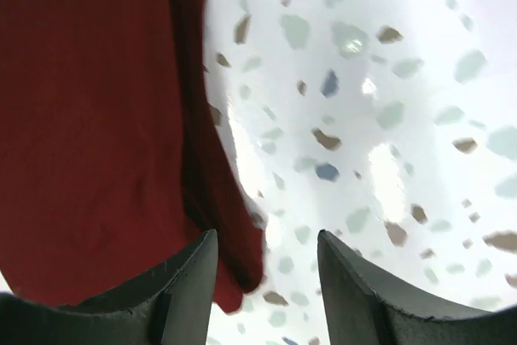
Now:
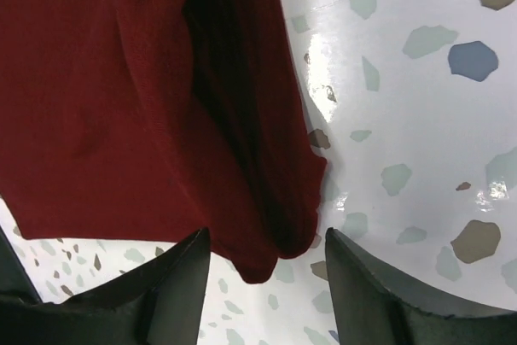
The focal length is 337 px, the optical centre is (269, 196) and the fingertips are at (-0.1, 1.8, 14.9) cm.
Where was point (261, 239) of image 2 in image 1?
[230, 284]
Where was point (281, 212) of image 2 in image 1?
[239, 265]
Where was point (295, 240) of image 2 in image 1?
[251, 280]
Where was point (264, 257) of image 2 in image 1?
[234, 293]
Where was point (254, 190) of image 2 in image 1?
[220, 255]
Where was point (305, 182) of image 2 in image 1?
[252, 244]
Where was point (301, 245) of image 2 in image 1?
[255, 283]
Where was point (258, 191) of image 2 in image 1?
[223, 255]
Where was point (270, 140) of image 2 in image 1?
[227, 223]
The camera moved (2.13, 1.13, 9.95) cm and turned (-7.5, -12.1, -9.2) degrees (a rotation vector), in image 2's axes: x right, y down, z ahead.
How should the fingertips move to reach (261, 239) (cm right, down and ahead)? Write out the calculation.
Match in image 1: (230, 284)
Lens distortion: small
Corrected for the turn = (230, 284) rotated by (7.5, 12.1, 9.2) degrees = (292, 236)
Parallax in x = 292 − 261 = 31 px
Pixels from centre = 292 − 269 = 23 px
Depth = (focal length × move right − pixels from centre × move ahead) / parallax = (337 × 2.13 − 23 × 9.95) / 31 = (717.81 − 228.85) / 31 = 488.96 / 31 = 15.8 cm
Right of the camera = (x − centre x) × depth / focal length = (261 − 269) × 15.8 / 337 = -0.4 cm
Down from the camera = (y − centre y) × depth / focal length = (239 − 196) × 15.8 / 337 = 2.0 cm
From the fingertips = (right, down, depth) − fingertips = (-0.4, 2.0, 15.8) − (-0.1, 1.8, 14.9) = (-0.3, 0.2, 0.9) cm
Is that point where the fingertips would close? yes
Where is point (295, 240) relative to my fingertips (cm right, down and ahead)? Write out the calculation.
Match in image 1: (251, 280)
Lens distortion: small
Corrected for the turn = (251, 280) rotated by (7.5, 12.1, 9.2) degrees = (312, 237)
Parallax in x = 312 − 295 = 17 px
Pixels from centre = 312 − 269 = 43 px
Depth = (focal length × move right − pixels from centre × move ahead) / parallax = (337 × 2.13 − 43 × 9.95) / 17 = (717.81 − 427.85) / 17 = 289.96 / 17 = 17.1 cm
Right of the camera = (x − centre x) × depth / focal length = (295 − 269) × 17.1 / 337 = 1.3 cm
Down from the camera = (y − centre y) × depth / focal length = (240 − 196) × 17.1 / 337 = 2.2 cm
From the fingertips = (right, down, depth) − fingertips = (1.3, 2.2, 17.1) − (-0.1, 1.8, 14.9) = (1.4, 0.4, 2.2) cm
Is that point where the fingertips would close? no
